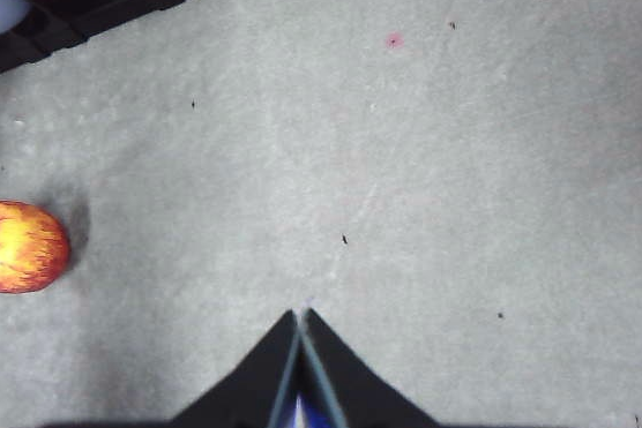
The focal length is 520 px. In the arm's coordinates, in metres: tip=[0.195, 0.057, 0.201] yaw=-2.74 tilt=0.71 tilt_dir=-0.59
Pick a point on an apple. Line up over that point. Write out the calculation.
Apple: at (13, 247)
Going straight down, the gripper lands at: (437, 329)
Gap right in the image ~ -0.293 m
Gap up in the image ~ 0.055 m
Image right, in the arm's axes = (cos(yaw), sin(yaw)) = (cos(-2.74), sin(-2.74)) = (-0.920, -0.391)
Image up, in the arm's axes = (-sin(yaw), cos(yaw)) = (0.391, -0.920)
Move = gap right * image right + gap up * image up = -0.293 * (-0.920, -0.391) + 0.055 * (0.391, -0.920) = (0.291, 0.064) m
Goal = tip + move = (0.195, 0.057) + (0.291, 0.064) = (0.486, 0.121) m
Length of the move = sqrt(0.291**2 + 0.064**2) = 0.298 m
Lined up to begin with (within 0.02 m)? 0.298 >= 0.02, so no
